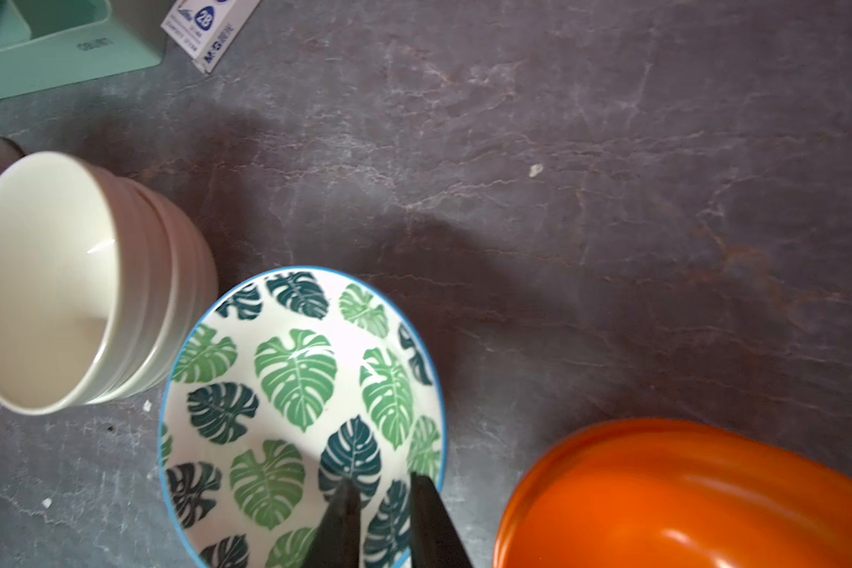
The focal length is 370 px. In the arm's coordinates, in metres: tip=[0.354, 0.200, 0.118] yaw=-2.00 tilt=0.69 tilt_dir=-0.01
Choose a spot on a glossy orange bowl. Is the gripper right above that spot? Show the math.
Glossy orange bowl: at (665, 520)
Spot straight below the gripper: (420, 454)
Offset right in the picture ~ 0.084 m
Offset up in the picture ~ -0.018 m
Picture right, in the arm's axes = (cos(yaw), sin(yaw)) = (cos(-2.00), sin(-2.00)) = (-0.416, -0.909)
Picture up, in the arm's axes = (-sin(yaw), cos(yaw)) = (0.909, -0.416)
Move = offset right * picture right + offset up * picture up = 0.084 * (-0.416, -0.909) + (-0.018) * (0.909, -0.416) = (-0.051, -0.069) m
New position = tip + move = (0.354, 0.200) + (-0.051, -0.069) = (0.303, 0.131) m
Distance to move = sqrt((-0.051)**2 + (-0.069)**2) = 0.086 m
Lined up (within 0.02 m)? 0.086 >= 0.02, so no
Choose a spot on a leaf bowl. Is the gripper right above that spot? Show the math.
Leaf bowl: at (304, 396)
Spot straight below the gripper: (420, 454)
Offset right in the picture ~ -0.068 m
Offset up in the picture ~ 0.014 m
Picture right, in the arm's axes = (cos(yaw), sin(yaw)) = (cos(-2.00), sin(-2.00)) = (-0.416, -0.909)
Picture up, in the arm's axes = (-sin(yaw), cos(yaw)) = (0.909, -0.416)
Move = offset right * picture right + offset up * picture up = -0.068 * (-0.416, -0.909) + 0.014 * (0.909, -0.416) = (0.041, 0.056) m
New position = tip + move = (0.354, 0.200) + (0.041, 0.056) = (0.395, 0.256) m
Distance to move = sqrt(0.041**2 + 0.056**2) = 0.069 m
Lined up (within 0.02 m)? 0.069 >= 0.02, so no
